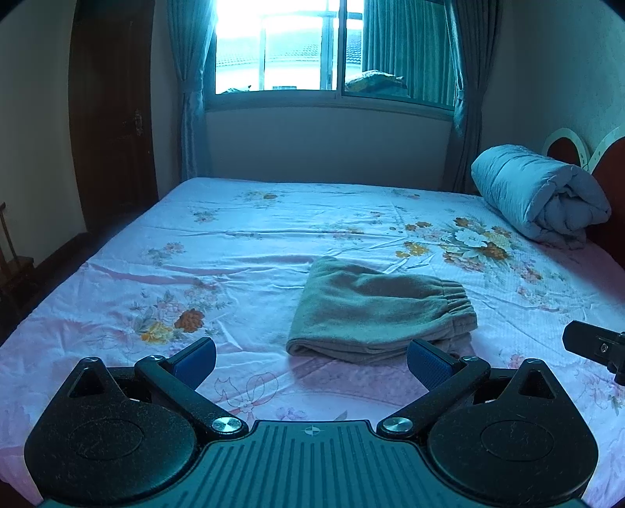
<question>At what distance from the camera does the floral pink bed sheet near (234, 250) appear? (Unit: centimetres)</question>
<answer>76</answer>
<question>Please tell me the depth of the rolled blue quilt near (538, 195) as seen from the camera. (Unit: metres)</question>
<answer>0.77</answer>
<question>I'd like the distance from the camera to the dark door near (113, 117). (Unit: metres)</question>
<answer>1.55</answer>
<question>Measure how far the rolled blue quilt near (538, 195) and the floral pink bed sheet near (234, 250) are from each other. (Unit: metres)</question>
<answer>1.02</answer>
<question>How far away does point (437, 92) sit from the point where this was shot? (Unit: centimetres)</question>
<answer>269</answer>
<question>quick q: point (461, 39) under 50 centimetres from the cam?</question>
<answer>nope</answer>
